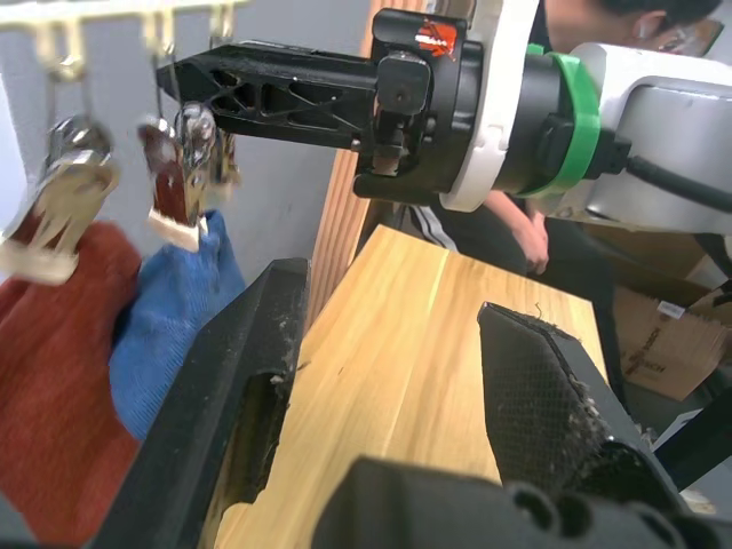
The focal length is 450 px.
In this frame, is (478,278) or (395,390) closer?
(395,390)

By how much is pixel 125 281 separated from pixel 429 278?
1.262ft

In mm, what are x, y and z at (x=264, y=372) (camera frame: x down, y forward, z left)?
(14, 62, 14)

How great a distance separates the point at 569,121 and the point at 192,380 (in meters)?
0.125

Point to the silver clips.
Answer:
(183, 172)

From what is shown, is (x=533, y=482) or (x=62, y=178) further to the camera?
(x=62, y=178)

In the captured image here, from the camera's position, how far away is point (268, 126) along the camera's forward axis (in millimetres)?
130

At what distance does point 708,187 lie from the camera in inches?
5.33

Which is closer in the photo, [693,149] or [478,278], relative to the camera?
[693,149]

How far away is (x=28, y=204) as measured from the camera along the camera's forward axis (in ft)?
0.335

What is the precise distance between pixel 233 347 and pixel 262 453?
17 mm

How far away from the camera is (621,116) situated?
13.7 cm

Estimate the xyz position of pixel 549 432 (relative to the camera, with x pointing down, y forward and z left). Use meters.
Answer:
(0.025, 0.071, -0.029)

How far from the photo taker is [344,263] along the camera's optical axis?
46.6cm

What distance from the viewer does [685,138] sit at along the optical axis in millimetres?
135

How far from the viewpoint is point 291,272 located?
87mm

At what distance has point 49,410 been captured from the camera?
0.409 ft
